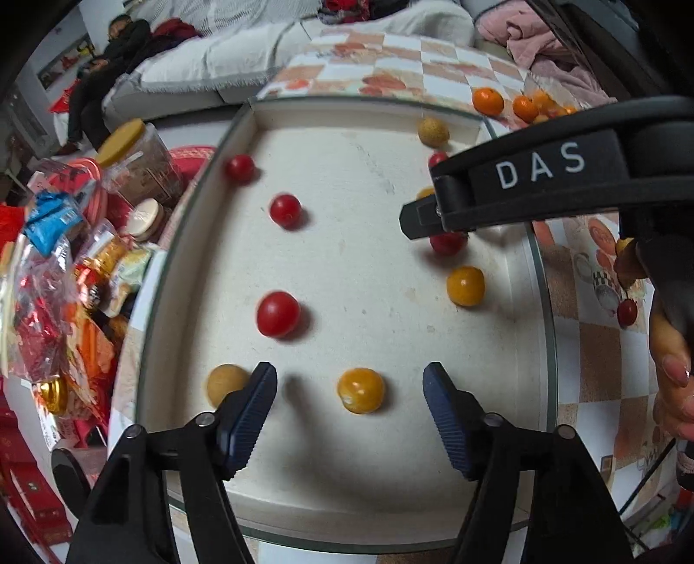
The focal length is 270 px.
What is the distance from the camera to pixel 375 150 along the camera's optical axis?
0.190m

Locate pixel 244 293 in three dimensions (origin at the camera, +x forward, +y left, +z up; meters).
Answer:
(0.148, 0.061, 0.001)

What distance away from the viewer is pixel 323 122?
19.9 cm

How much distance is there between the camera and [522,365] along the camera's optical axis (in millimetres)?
129

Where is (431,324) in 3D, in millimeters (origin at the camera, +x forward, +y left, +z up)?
(142, -45, -15)

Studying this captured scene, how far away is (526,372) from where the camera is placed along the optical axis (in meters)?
0.123

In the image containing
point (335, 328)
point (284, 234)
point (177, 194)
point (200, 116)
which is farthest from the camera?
point (200, 116)

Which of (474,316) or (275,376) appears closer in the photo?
(275,376)

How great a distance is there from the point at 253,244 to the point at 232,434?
0.120 metres

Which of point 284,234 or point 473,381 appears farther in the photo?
point 284,234

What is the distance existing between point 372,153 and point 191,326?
17.9 cm

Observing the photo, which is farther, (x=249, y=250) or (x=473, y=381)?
(x=249, y=250)

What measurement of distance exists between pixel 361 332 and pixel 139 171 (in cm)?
44.6

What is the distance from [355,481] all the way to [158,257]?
200 mm

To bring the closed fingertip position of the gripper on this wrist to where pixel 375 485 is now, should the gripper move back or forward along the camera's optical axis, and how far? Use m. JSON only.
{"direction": "back", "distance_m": 0.018}

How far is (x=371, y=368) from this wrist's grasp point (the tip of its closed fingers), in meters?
0.012

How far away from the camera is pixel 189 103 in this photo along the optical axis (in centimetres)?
85.8

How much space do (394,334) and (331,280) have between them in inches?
1.82

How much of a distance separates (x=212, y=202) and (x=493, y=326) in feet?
0.644

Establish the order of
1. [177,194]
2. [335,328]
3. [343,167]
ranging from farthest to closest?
1. [177,194]
2. [343,167]
3. [335,328]

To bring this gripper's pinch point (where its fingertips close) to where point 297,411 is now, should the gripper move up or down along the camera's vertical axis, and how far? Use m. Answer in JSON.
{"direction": "down", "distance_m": 0.024}

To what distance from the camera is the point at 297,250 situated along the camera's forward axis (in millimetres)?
157

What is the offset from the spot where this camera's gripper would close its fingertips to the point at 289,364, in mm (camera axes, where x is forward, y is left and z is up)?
(4, 31, -1)

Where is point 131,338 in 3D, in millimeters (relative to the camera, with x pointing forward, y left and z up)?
(143, 156, -30)

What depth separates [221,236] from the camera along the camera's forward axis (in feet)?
0.533

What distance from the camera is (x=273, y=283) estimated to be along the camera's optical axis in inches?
5.89

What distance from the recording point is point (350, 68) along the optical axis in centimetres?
26.0
